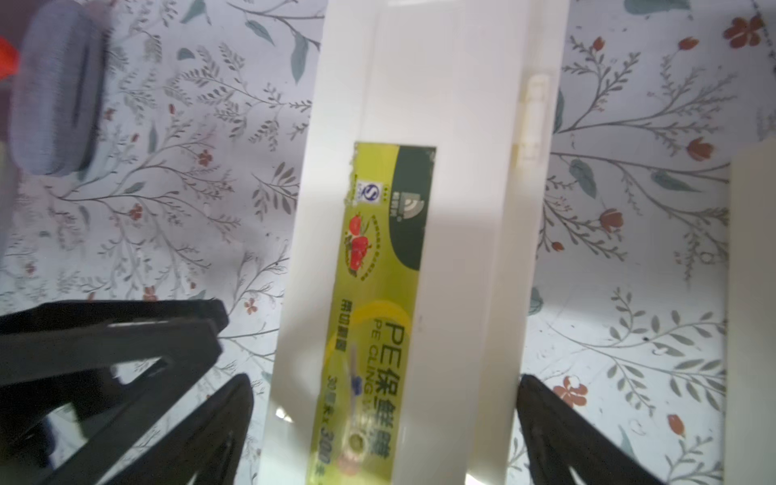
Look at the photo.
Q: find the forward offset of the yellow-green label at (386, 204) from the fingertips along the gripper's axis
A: 3.5 cm from the fingertips.
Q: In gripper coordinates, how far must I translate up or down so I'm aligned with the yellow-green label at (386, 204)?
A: It's 5.2 cm up in the gripper's frame.
